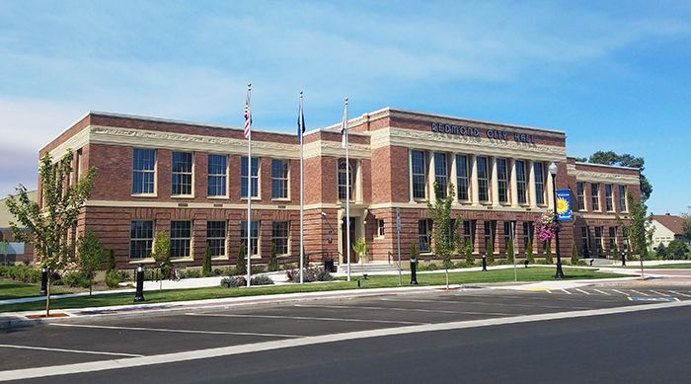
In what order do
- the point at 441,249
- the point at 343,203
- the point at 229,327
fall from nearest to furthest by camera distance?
1. the point at 229,327
2. the point at 441,249
3. the point at 343,203

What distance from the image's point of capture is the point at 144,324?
15.1m

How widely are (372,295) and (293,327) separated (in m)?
8.04

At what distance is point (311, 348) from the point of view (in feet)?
35.6

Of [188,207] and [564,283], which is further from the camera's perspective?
[188,207]

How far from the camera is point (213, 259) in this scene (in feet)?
120

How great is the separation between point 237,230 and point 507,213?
22200 millimetres

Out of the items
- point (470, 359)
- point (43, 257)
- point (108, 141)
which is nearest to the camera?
point (470, 359)

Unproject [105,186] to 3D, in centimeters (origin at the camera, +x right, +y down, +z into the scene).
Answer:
(-1435, -35, 3341)

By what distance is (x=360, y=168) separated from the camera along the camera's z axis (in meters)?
41.7

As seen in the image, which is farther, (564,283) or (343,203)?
(343,203)

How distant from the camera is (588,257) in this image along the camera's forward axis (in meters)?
53.5

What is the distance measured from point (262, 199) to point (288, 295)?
1869cm

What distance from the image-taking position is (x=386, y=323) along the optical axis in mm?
14391

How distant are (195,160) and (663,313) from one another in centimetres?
2896

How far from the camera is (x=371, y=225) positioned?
41.4 meters

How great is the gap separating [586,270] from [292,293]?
21889 mm

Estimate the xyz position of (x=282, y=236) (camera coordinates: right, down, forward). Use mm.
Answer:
(-4511, 3197, 40281)

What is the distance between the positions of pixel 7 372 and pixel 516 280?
2322 cm

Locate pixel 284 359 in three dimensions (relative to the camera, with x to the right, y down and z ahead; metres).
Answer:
(-1.06, 2.93, 9.78)

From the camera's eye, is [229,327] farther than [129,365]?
Yes

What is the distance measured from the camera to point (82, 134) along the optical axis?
112ft

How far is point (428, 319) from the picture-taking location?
15109 mm
